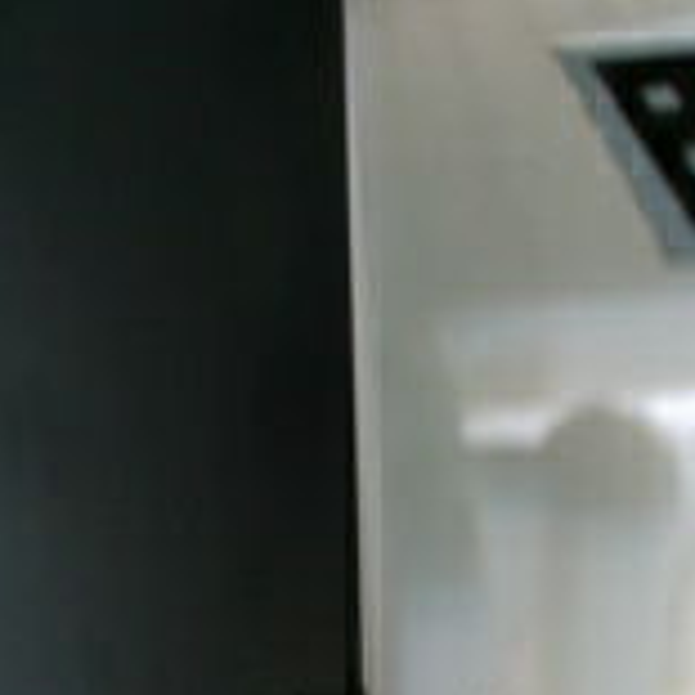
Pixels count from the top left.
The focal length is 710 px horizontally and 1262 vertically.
Check whether pixel x=11, y=468 lies at a greater depth than pixel x=683, y=257.
Answer: yes
Check whether pixel x=580, y=150 lies at a greater depth than pixel x=266, y=33.
Answer: no
From pixel x=266, y=33, how far is pixel x=159, y=253, in centimetres?
Answer: 2.0
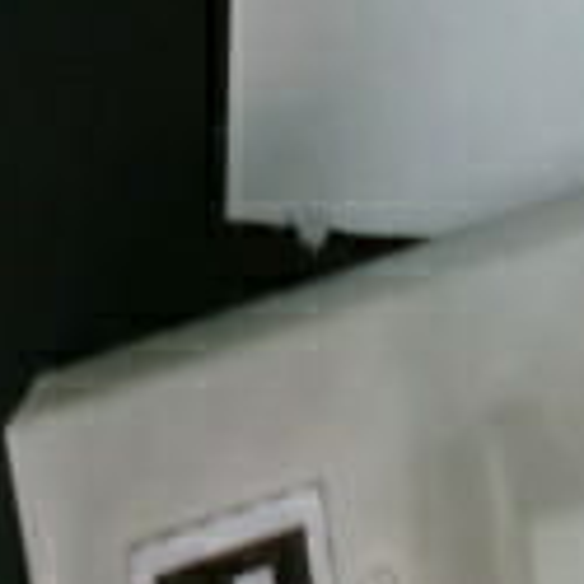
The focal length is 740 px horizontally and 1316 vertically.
From pixel x=198, y=245, how far is pixel x=170, y=277, in centimetres?
Answer: 0.5
